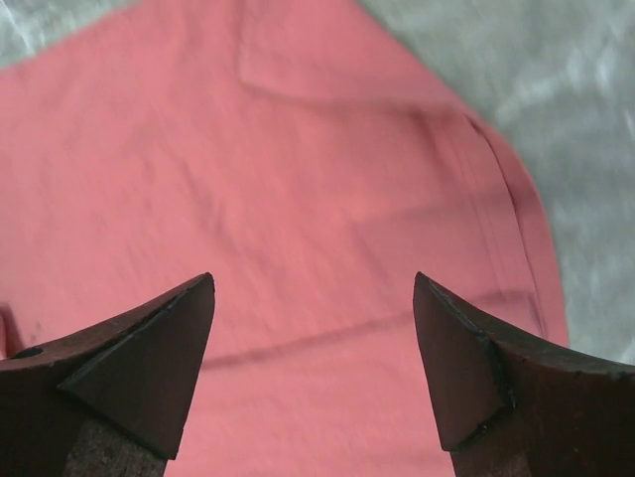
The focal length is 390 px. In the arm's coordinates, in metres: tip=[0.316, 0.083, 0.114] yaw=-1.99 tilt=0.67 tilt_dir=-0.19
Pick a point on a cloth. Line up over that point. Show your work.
Cloth: pixel (234, 139)
Going straight down, the gripper lands at: (348, 229)
Offset right in the picture ~ -0.073 m
Offset up in the picture ~ 0.056 m
Picture right, in the arm's axes = (cos(yaw), sin(yaw)) = (cos(-1.99), sin(-1.99)) = (-0.407, -0.913)
Picture up, in the arm's axes = (-sin(yaw), cos(yaw)) = (0.913, -0.407)
Move = offset right * picture right + offset up * picture up = -0.073 * (-0.407, -0.913) + 0.056 * (0.913, -0.407) = (0.081, 0.044) m
New position = tip + move = (0.316, 0.083) + (0.081, 0.044) = (0.397, 0.127) m
Distance to move = sqrt(0.081**2 + 0.044**2) = 0.092 m
Lined up before the move (within 0.02 m)? 0.092 >= 0.02, so no
